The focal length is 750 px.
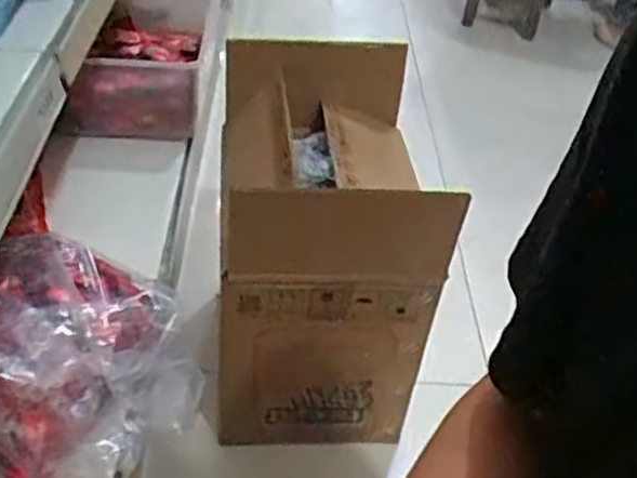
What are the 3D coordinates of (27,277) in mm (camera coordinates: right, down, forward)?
(-308, 41, 782)

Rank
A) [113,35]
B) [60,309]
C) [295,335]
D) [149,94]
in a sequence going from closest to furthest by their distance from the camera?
[60,309] < [295,335] < [149,94] < [113,35]

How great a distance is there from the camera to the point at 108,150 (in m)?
1.243

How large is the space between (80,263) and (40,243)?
0.157 ft

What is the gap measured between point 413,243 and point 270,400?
30.0 cm

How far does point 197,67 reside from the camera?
1.265 meters

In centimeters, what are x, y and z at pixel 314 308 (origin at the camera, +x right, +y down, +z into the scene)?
(-0.5, 8.0, 85.3)

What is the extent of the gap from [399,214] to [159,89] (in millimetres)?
604

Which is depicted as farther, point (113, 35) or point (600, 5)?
point (600, 5)

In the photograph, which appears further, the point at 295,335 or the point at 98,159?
the point at 98,159

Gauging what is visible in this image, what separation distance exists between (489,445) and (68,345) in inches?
20.32

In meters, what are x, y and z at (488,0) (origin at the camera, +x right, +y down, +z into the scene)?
(0.523, -0.735, 2.315)

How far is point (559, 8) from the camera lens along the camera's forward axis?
7.919 ft

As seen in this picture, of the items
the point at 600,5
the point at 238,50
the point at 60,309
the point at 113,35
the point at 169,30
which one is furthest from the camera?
the point at 600,5

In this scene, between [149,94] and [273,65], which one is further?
[149,94]

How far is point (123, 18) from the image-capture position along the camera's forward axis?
1.374 meters

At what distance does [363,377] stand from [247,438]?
21.1 cm

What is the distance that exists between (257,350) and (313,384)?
95 mm

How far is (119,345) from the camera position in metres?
0.807

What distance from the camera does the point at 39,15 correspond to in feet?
2.912

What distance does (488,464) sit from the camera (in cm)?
38.0

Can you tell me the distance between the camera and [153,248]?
4.572 ft

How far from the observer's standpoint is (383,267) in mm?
826
